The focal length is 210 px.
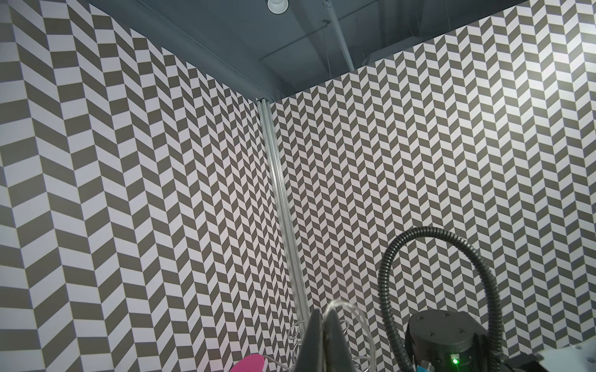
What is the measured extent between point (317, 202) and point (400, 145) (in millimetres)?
287

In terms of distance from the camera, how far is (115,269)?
0.884ft

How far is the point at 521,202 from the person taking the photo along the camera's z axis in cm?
50.5

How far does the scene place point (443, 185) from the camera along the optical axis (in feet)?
1.815

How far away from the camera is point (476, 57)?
0.509 meters

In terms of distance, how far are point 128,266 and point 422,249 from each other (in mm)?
637

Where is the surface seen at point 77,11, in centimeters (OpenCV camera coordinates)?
(-30.3, -22.3, 27.2)

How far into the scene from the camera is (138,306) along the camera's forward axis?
285mm

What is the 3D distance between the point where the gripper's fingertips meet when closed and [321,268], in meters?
0.608

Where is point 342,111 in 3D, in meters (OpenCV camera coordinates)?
(0.099, -0.232, 0.622)

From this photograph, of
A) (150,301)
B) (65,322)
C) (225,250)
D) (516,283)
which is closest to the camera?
(65,322)

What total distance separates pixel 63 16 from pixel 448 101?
71.9 cm

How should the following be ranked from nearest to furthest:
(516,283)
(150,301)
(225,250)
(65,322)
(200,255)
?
(65,322)
(150,301)
(200,255)
(225,250)
(516,283)

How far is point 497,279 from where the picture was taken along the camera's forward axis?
0.529 metres

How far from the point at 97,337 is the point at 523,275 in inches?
32.48

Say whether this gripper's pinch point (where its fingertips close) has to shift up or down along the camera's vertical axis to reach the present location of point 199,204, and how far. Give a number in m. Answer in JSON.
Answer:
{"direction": "up", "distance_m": 0.031}

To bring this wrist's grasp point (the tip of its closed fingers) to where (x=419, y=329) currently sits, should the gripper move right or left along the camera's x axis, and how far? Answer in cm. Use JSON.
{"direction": "right", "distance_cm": 10.9}

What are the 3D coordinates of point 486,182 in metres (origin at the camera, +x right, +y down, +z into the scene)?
(0.446, -0.028, 0.523)

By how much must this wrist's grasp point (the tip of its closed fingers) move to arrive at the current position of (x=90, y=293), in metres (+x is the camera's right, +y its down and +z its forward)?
(-0.259, 0.059, 0.150)

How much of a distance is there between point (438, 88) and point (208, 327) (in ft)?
2.384

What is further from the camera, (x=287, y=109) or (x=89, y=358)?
(x=287, y=109)

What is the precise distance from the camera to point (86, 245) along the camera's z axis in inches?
9.78

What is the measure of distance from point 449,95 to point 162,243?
27.52 inches

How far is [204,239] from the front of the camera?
39.8cm

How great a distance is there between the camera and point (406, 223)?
588 mm

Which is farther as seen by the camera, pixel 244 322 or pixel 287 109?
pixel 287 109

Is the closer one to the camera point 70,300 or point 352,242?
point 70,300
